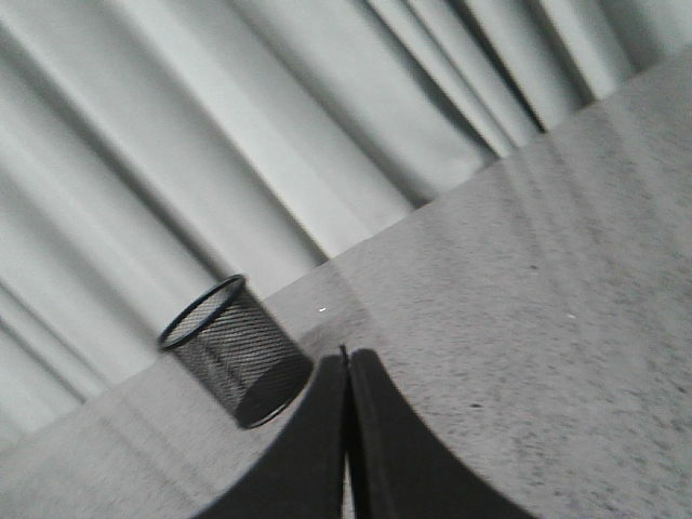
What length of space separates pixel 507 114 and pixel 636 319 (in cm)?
37.2

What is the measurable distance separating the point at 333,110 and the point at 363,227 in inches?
5.75

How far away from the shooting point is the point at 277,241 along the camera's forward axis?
2.272ft

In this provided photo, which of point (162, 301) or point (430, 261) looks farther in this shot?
point (162, 301)

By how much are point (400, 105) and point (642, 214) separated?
342mm

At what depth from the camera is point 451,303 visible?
15.63 inches

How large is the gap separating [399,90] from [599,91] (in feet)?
0.697

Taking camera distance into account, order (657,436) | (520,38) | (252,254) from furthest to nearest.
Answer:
1. (252,254)
2. (520,38)
3. (657,436)

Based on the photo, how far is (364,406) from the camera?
8.8 cm

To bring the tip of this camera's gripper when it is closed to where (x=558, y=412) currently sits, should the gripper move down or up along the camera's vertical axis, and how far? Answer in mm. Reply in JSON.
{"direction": "down", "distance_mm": 45}

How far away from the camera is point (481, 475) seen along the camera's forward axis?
247mm

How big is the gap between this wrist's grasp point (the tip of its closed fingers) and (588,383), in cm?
17.8

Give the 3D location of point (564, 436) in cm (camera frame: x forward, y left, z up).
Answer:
(23.6, -9.5, -8.3)

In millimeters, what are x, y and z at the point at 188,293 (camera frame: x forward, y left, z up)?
(733, 223, -63)

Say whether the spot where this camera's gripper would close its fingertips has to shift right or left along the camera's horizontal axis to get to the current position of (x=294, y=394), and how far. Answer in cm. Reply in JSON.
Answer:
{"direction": "left", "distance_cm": 4.5}

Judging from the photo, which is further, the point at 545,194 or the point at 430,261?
the point at 430,261

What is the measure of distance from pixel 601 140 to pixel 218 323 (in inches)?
14.19

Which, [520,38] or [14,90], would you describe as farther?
[14,90]

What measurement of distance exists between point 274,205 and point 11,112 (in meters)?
0.334

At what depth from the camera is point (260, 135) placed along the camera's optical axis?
0.627 m

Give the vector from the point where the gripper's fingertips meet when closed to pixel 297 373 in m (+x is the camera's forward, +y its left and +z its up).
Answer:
(0.321, 0.044, -0.072)

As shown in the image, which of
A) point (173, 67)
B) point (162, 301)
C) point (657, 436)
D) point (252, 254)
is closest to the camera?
point (657, 436)

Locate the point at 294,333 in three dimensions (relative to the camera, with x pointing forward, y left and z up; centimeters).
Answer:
(54.7, 5.7, -8.8)

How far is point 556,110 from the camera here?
583mm

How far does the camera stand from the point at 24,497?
0.650 meters

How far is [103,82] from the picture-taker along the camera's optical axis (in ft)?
2.065

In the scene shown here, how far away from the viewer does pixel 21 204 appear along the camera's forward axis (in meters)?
0.745
